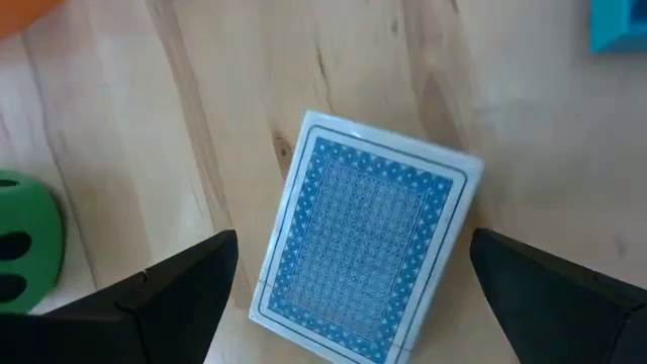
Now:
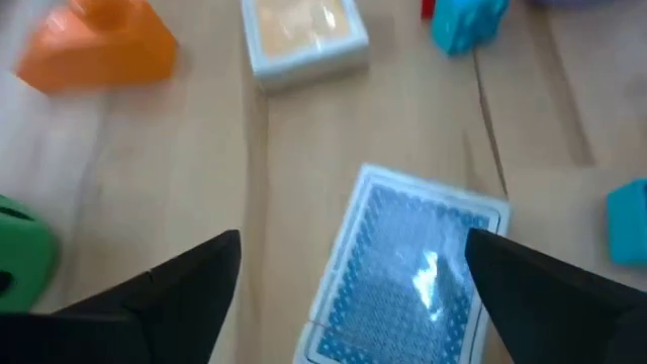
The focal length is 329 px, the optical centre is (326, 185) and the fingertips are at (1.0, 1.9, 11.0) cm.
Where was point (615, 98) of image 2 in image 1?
out of view
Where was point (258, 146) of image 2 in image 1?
[177, 55]
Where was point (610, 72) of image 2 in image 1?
out of view
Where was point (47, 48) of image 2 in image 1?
out of view
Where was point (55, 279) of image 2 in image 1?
[69, 231]
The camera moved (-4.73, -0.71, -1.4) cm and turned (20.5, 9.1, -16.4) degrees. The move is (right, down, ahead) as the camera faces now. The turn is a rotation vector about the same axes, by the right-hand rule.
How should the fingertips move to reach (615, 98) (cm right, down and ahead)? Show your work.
In image 1: out of view, so can't triangulate
Depth by eye ≈ 16.1 cm
Right of the camera ≈ 14.3 cm
Down from the camera ≈ -4.3 cm
Offset = (right, down, depth) - fingertips = (14.3, -4.3, 16.1) - (1.0, 1.9, 11.0) = (13.3, -6.2, 5.1) cm
Between the fingers? no
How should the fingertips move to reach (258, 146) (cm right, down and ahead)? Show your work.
In image 1: (177, 55)
Lens distortion: small
Corrected for the turn = (177, 55) rotated by (-20.5, -9.1, 16.4) degrees = (154, 130)
Parallax in x = 154 - 258 = -104 px
Pixels from centre = 154 - 326 = -172 px
Depth = (focal length · move right - pixels from centre · move ahead) / parallax = (329 · (-4.73) - (-172) · (-1.4)) / (-104) = (-1556.17 - 240.8) / (-104) = -1796.97 / (-104) = 17.3 cm
Right of the camera = (x - centre x) · depth / focal length = (258 - 326) · 17.3 / 329 = -3.6 cm
Down from the camera = (y - centre y) · depth / focal length = (146 - 185) · 17.3 / 329 = -2.1 cm
Offset = (right, down, depth) - fingertips = (-3.6, -2.1, 17.3) - (1.0, 1.9, 11.0) = (-4.6, -4.0, 6.3) cm
Between the fingers? no
